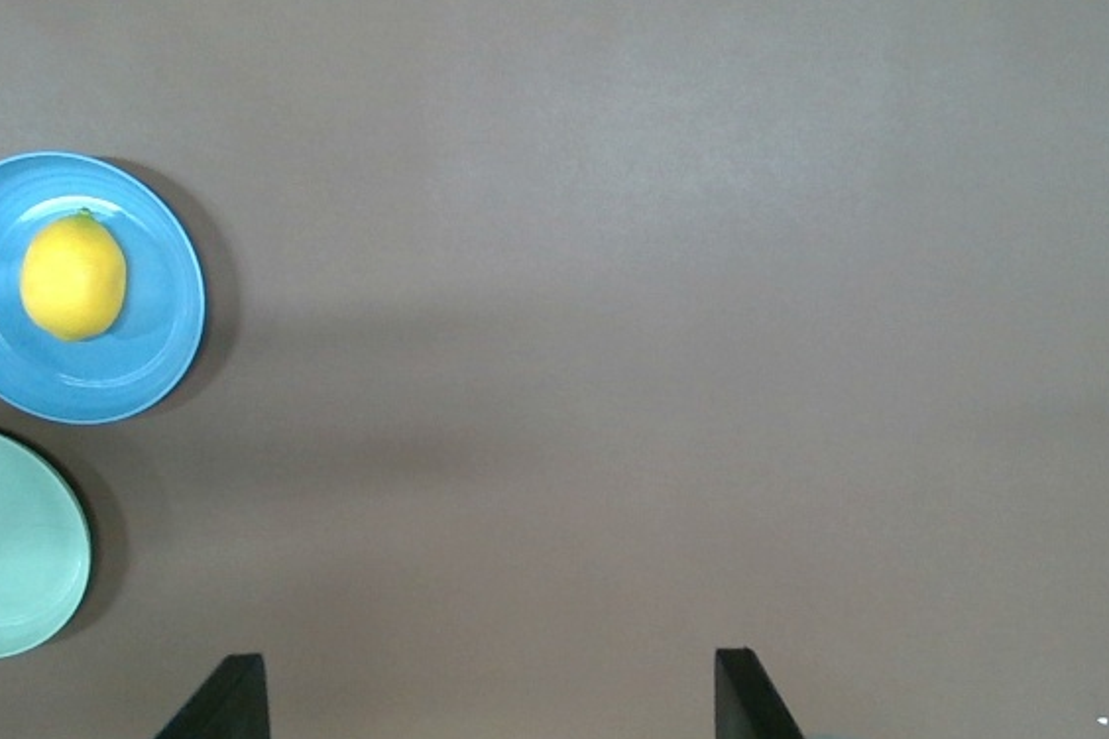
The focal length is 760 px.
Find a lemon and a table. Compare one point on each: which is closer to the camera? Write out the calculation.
Lemon: at (73, 276), depth: about 51.3 cm
Table: at (490, 724), depth: about 64.8 cm
Comparison: 51.3 < 64.8
Answer: lemon
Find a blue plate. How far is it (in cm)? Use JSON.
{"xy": [156, 331], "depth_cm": 57.3}
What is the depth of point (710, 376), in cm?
59.1
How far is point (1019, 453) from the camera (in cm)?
60.1
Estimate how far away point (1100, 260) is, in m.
0.571
